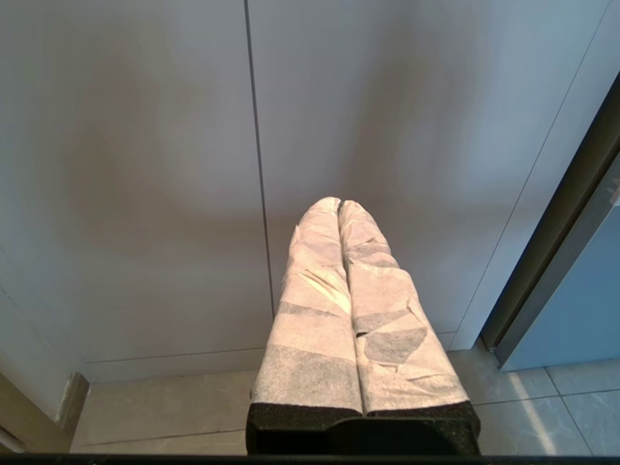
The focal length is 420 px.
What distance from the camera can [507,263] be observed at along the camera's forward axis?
92.1 centimetres

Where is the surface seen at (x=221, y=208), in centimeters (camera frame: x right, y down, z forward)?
(-14.8, -4.1, 70.7)

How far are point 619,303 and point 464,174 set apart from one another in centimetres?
53.7

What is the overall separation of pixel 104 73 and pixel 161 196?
0.680 ft

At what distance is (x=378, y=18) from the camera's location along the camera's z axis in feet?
1.72

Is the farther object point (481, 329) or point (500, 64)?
point (481, 329)

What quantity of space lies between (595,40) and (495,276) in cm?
51.8

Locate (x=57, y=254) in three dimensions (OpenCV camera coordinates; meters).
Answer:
(-0.445, 0.038, 0.726)

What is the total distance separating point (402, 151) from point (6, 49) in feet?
1.79

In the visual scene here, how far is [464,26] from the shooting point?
1.790 feet

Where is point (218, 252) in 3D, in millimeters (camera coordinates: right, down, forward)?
(-171, 38, 784)

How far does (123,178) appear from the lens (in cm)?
63.6

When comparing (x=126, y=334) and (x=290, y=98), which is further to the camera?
(x=126, y=334)

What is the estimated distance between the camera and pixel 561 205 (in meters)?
0.82

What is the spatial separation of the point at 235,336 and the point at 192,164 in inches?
20.11

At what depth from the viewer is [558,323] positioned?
973mm

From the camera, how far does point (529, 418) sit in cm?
105.3

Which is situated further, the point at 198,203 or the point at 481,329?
the point at 481,329

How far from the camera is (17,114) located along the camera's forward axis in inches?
21.33

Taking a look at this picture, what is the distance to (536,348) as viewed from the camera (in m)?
1.05

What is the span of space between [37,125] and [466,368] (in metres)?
1.12
